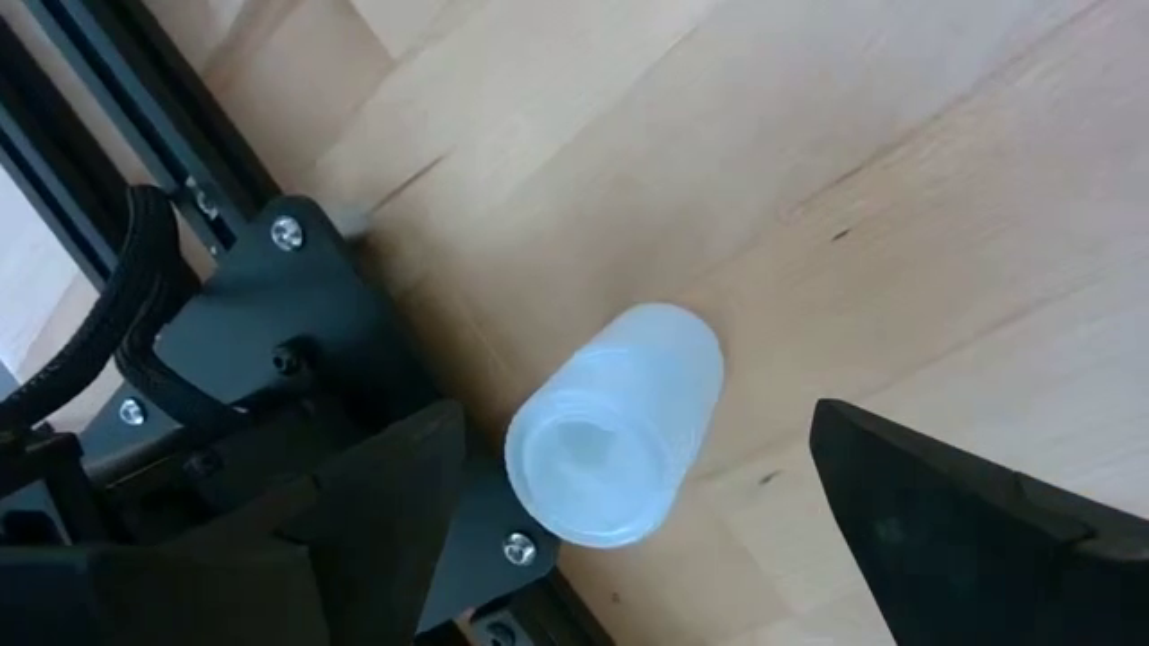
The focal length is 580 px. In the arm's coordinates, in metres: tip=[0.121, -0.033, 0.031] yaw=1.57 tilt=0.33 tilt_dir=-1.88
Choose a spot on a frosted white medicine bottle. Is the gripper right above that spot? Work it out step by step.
Frosted white medicine bottle: pixel (609, 447)
Where the gripper would land: (633, 430)
Offset right in the image ≈ -0.002 m
Offset up in the image ≈ 0.002 m
Image right, in the arm's axes = (cos(yaw), sin(yaw)) = (cos(1.57), sin(1.57)) = (0.001, 1.000)
Image up, in the arm's axes = (-sin(yaw), cos(yaw)) = (-1.000, 0.001)
Move = offset right * image right + offset up * image up = -0.002 * (0.001, 1.000) + 0.002 * (-1.000, 0.001) = (-0.002, -0.002) m
New position = tip + move = (0.121, -0.033) + (-0.002, -0.002) = (0.119, -0.035) m
Length of the move = sqrt((-0.002)^2 + (-0.002)^2) = 0.003 m
Lined up (within 0.02 m)? 0.003 < 0.02, so yes
